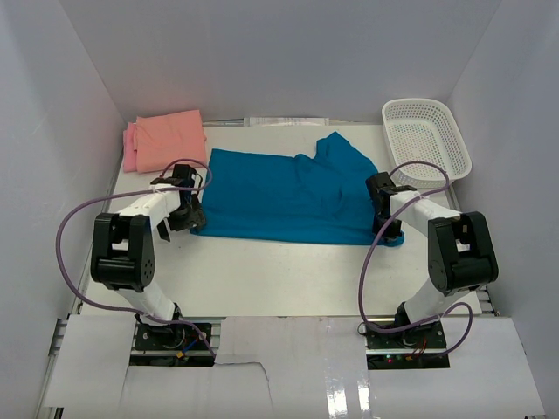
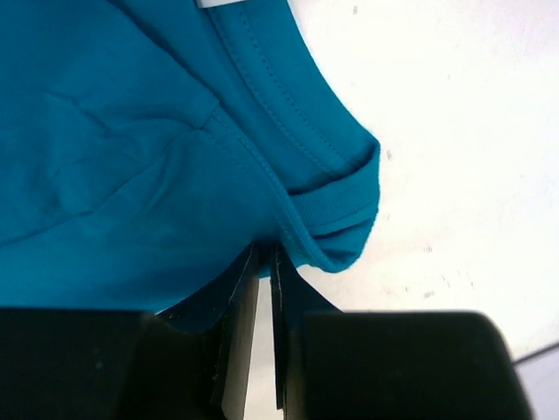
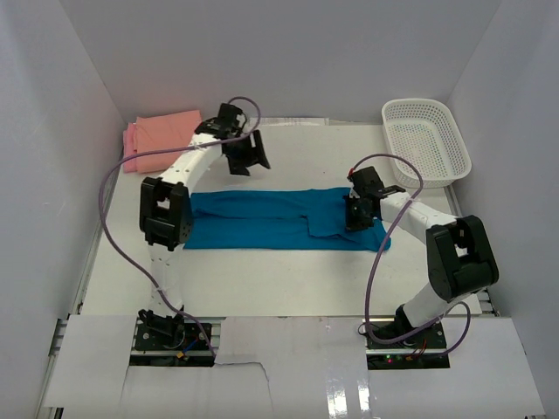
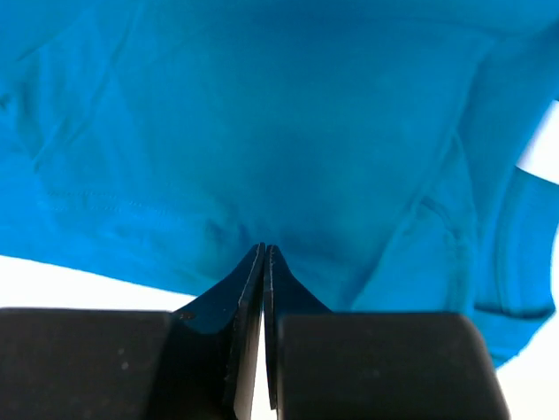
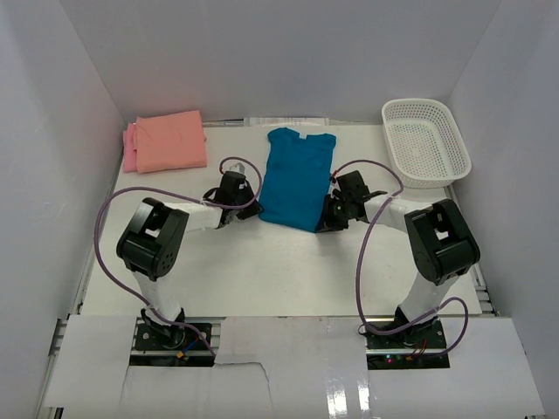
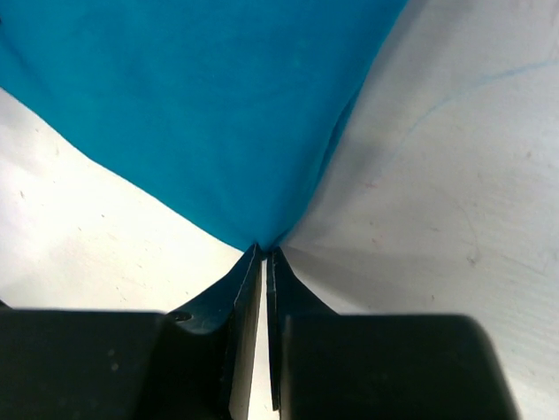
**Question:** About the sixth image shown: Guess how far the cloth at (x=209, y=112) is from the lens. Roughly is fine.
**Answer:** about 0.13 m

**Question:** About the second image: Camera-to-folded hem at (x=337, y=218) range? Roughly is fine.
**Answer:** about 0.14 m

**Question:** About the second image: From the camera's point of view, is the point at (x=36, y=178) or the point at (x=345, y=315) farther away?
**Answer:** the point at (x=36, y=178)

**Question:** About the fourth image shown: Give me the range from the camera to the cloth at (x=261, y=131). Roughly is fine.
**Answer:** about 0.14 m

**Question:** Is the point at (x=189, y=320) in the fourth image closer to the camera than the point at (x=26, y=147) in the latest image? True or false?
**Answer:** true

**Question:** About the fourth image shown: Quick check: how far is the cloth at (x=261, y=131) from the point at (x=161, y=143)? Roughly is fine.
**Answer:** about 0.05 m

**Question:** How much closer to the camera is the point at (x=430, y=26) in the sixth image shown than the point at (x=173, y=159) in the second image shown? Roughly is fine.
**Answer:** 0.04 m

